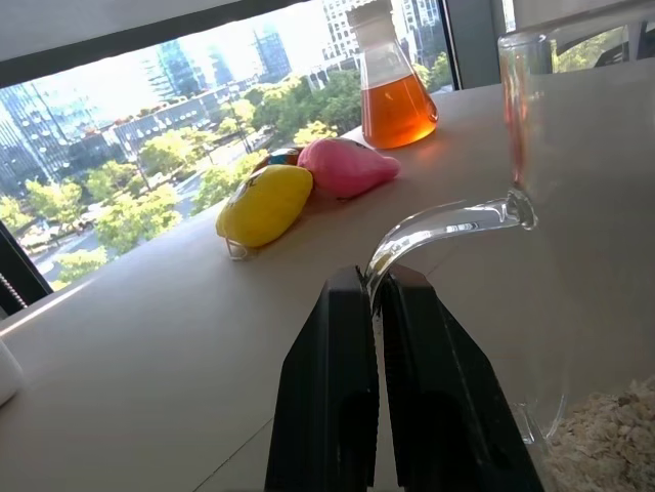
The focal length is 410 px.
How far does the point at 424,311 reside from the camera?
0.074 m

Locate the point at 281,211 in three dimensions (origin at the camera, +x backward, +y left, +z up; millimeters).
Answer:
(-361, 43, 31)

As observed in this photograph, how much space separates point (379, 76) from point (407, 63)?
0.036m

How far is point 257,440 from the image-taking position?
0.172 metres

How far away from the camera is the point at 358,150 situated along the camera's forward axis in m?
0.389

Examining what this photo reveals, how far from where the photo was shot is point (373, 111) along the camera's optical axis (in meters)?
0.489

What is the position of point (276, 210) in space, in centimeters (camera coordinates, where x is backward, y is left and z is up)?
(-35.9, 4.7, 3.2)

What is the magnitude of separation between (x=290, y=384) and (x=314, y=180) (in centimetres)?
34.5

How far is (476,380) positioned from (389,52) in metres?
0.460

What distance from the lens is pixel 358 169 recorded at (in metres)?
0.385

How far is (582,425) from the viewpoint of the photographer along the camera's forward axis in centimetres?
11.7

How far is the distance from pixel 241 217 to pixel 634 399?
0.302 meters

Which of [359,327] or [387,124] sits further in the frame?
[387,124]

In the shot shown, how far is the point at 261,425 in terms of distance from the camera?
0.585ft

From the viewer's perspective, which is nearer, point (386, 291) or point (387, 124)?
point (386, 291)

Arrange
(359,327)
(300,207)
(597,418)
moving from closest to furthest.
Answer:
(359,327) → (597,418) → (300,207)

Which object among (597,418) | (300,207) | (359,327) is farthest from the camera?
(300,207)

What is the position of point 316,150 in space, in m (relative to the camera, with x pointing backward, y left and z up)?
(-0.394, 0.014, 0.094)

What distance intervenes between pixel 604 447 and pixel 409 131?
41.7cm

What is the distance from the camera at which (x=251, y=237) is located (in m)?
0.361

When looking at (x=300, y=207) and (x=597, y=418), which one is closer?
(x=597, y=418)

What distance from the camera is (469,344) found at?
70mm
